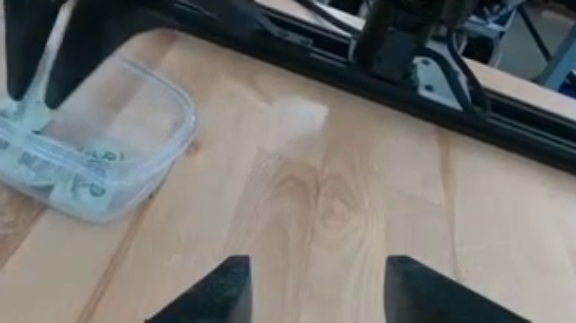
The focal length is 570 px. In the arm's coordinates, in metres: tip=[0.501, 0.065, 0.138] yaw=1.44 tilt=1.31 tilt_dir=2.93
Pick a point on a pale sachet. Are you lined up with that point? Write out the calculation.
Pale sachet: pixel (34, 105)
Spot straight below the gripper: below the image
Error right in the image ≈ -0.108 m
Error up in the image ≈ 0.185 m
Image right, in the arm's axes = (cos(yaw), sin(yaw)) = (cos(1.44), sin(1.44)) = (0.130, 0.991)
Image up, in the arm's axes = (-sin(yaw), cos(yaw)) = (-0.991, 0.130)
Move = error right × image right + error up × image up = -0.108 × (0.130, 0.991) + 0.185 × (-0.991, 0.130) = (-0.197, -0.083) m
Goal = tip + move = (0.501, 0.065) + (-0.197, -0.083) = (0.304, -0.018) m
Distance to move = √((-0.197)² + (-0.083)²) = 0.214 m
Lined up (within 0.02 m)? 0.214 ≥ 0.02, so no
